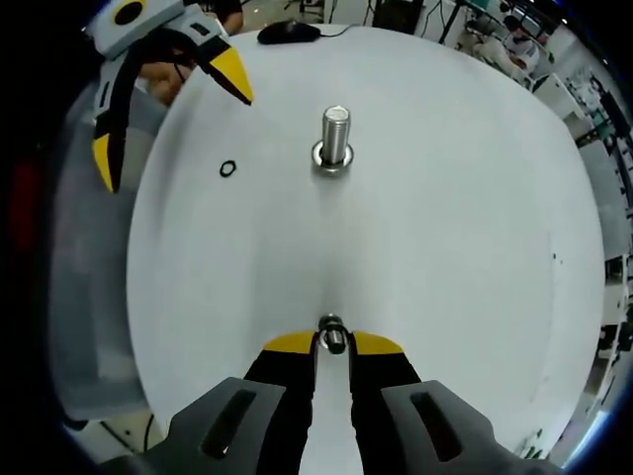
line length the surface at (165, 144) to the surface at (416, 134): 304 mm
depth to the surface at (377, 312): 159 mm
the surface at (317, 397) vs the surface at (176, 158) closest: the surface at (317, 397)
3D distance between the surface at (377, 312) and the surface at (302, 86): 258 mm
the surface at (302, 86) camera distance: 203 mm
